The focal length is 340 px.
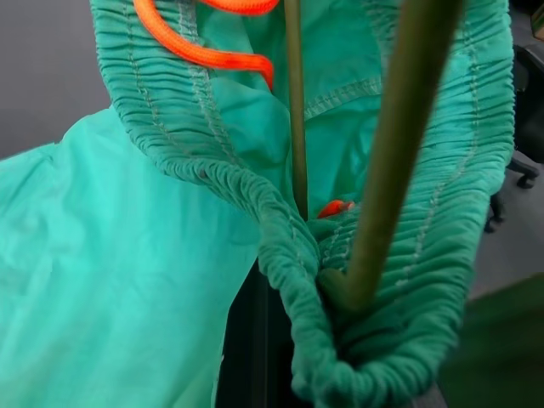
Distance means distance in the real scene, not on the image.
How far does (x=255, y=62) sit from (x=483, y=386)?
5.89 inches

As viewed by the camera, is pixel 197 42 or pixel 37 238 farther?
pixel 37 238

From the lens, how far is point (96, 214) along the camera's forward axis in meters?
0.201

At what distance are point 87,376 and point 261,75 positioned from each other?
0.574 ft

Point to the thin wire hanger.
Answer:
(294, 101)

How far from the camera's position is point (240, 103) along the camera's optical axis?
0.354 ft

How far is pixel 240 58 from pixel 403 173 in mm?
65

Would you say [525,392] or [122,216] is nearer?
[525,392]

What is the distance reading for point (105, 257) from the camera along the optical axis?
0.194m

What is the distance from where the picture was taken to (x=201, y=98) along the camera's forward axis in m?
0.105

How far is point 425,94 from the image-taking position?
6.1cm

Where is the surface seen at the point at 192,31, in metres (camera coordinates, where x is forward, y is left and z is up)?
(0.109, 0.025, 0.056)

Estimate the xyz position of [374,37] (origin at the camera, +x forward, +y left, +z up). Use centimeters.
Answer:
(12.7, -4.1, 6.4)

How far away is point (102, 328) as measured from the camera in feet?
0.592

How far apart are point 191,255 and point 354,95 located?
4.56 inches

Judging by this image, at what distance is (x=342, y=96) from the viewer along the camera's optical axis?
0.134 meters

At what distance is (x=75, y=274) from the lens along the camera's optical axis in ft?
0.636

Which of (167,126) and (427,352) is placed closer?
(427,352)
